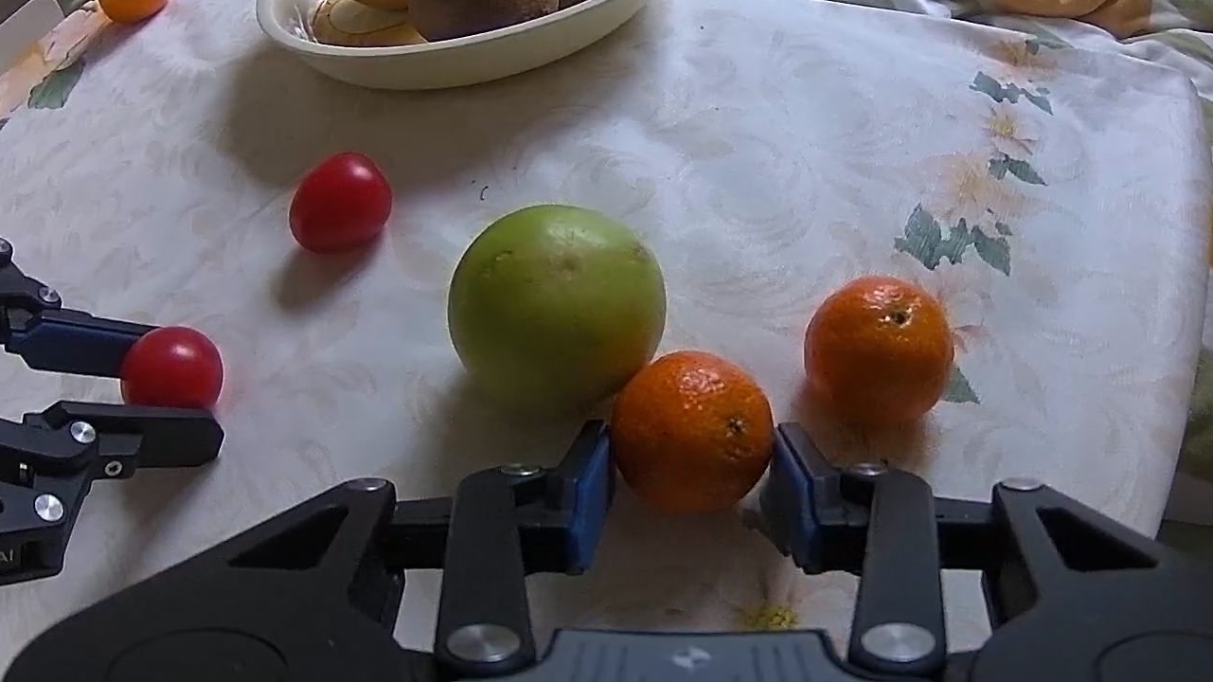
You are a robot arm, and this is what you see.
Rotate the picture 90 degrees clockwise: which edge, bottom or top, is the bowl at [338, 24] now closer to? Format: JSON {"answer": "top"}
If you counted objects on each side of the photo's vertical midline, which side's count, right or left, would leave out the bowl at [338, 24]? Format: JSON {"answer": "right"}
